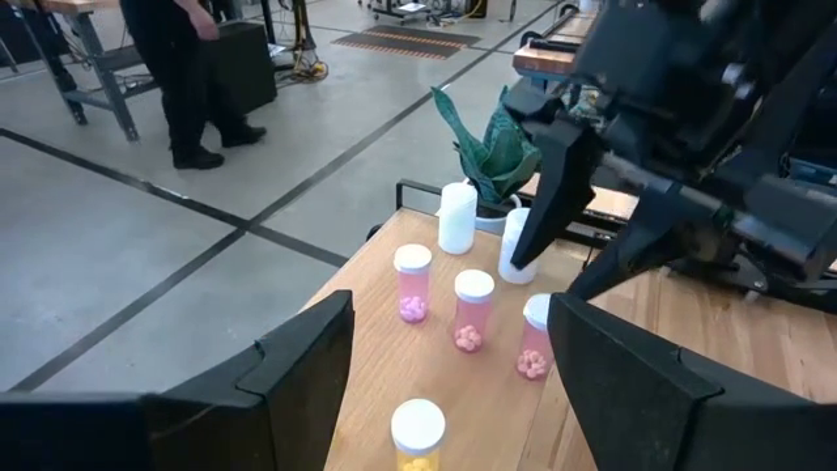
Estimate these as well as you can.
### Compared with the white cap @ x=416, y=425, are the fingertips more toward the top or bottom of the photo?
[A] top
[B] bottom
A

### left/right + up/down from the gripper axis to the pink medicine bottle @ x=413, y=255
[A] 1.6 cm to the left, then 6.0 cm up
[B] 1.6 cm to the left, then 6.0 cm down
B

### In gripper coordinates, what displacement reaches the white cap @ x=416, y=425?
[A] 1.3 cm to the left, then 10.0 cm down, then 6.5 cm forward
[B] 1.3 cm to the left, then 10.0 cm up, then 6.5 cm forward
A

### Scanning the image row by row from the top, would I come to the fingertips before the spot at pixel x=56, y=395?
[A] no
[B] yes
B

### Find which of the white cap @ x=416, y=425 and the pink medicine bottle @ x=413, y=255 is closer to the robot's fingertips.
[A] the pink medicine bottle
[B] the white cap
B

